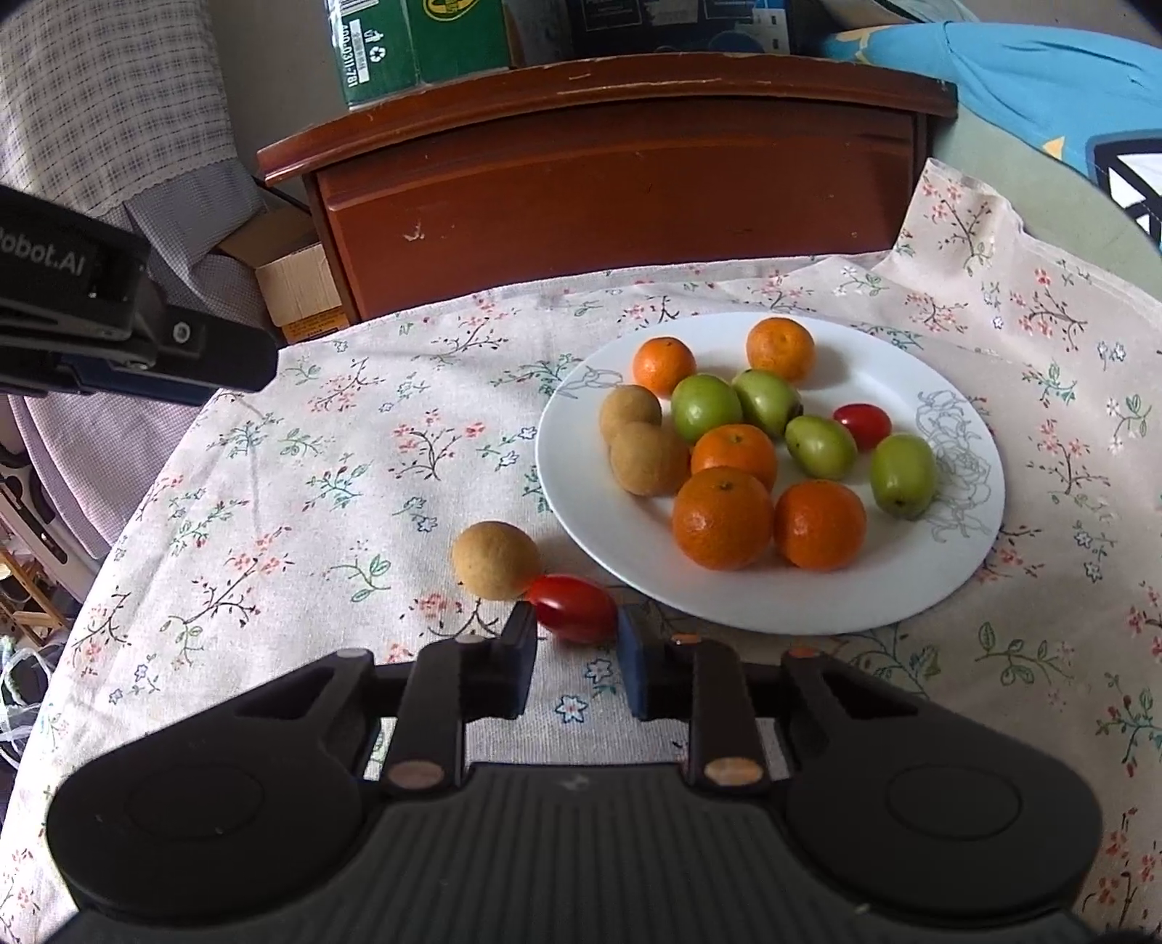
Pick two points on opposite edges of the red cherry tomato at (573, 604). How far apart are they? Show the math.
True size: about 1.8 cm
Edges: (562, 638), (582, 579)
Size in pixels = sqrt((582 - 562)^2 + (638 - 579)^2) = 62 px
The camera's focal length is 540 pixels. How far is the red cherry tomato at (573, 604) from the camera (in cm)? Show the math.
Distance = focal length * true size / size in pixels = 540 * 1.8 / 62 = 15.7 cm
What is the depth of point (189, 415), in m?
0.45
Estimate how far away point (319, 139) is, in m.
0.27
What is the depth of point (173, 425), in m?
0.45
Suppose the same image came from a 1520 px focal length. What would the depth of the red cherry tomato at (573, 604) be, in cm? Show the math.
Distance = focal length * true size / size in pixels = 1520 * 1.8 / 62 = 44.1 cm
